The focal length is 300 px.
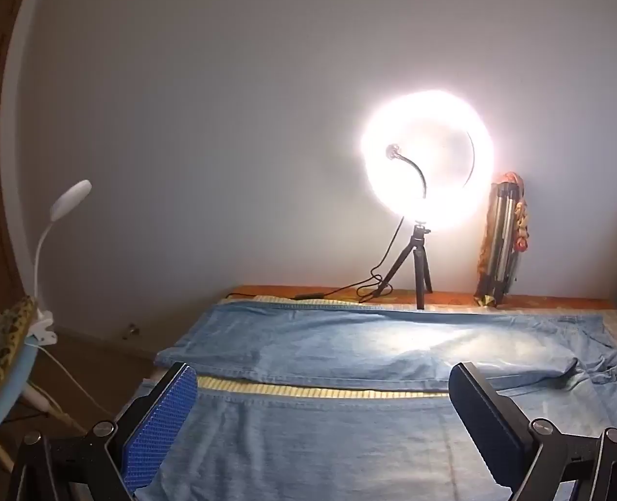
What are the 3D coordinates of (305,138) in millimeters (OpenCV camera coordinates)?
(-10, -249, 629)

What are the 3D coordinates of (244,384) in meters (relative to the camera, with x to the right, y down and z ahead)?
(-0.103, 0.207, 0.425)

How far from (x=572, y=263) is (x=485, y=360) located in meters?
0.481

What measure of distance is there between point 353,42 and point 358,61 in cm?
5.0

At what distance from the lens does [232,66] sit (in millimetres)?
588

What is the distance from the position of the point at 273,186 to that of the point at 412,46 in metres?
0.458

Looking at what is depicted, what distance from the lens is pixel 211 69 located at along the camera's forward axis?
59.7cm

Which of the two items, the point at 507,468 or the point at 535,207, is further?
the point at 535,207

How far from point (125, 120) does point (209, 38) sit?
1.082 ft

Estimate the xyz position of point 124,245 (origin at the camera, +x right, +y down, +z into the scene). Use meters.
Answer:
(-0.593, -0.027, 0.827)

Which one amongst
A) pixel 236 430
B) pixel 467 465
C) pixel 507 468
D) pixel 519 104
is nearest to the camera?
pixel 507 468

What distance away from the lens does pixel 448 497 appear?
21.4 centimetres

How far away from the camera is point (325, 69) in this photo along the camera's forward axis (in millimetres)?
561

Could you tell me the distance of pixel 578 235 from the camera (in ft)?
1.843

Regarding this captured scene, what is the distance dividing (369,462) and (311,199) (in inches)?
21.43

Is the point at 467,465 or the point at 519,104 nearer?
the point at 467,465

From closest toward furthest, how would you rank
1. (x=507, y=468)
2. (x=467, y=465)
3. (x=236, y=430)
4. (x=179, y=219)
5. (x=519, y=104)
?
1. (x=507, y=468)
2. (x=467, y=465)
3. (x=236, y=430)
4. (x=519, y=104)
5. (x=179, y=219)

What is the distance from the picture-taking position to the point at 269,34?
1.792ft

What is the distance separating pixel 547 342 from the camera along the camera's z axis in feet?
1.456

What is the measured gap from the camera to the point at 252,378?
1.417 feet

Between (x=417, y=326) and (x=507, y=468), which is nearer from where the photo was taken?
(x=507, y=468)

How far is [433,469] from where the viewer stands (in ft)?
0.838

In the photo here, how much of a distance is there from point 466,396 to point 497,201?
640mm
